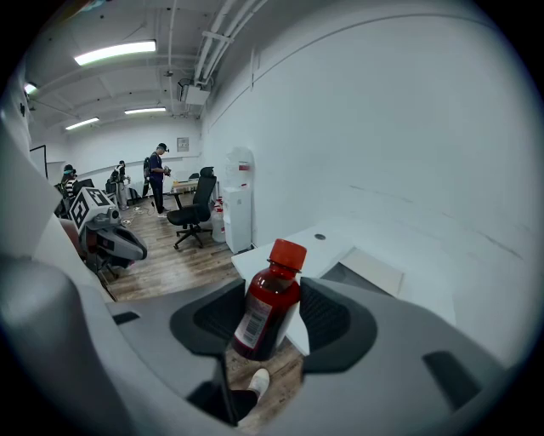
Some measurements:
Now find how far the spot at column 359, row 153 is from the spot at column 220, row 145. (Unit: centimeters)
Somewhere around 230.5 centimeters.
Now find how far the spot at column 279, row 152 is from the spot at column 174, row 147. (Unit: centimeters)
Somewhere around 434.0 centimeters.
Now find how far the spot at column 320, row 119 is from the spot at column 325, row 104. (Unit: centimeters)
Somewhere around 10.1 centimeters.
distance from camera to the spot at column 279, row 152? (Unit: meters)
0.982 meters from the camera.
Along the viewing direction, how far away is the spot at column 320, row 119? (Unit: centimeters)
Approximately 64.4 centimeters.
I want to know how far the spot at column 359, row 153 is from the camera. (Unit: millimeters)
I'd say 534 millimeters.
